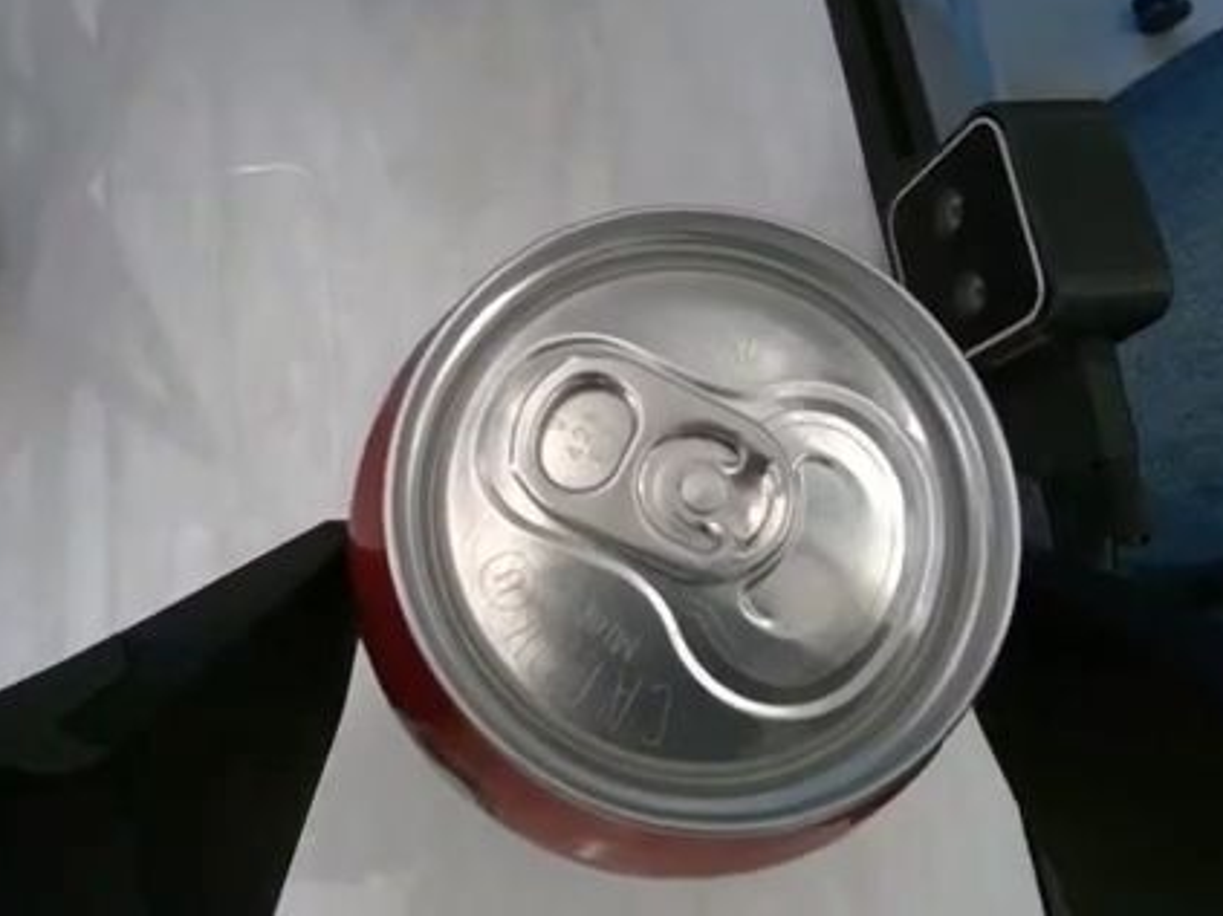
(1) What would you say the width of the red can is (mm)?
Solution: 60
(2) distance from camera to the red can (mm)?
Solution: 82
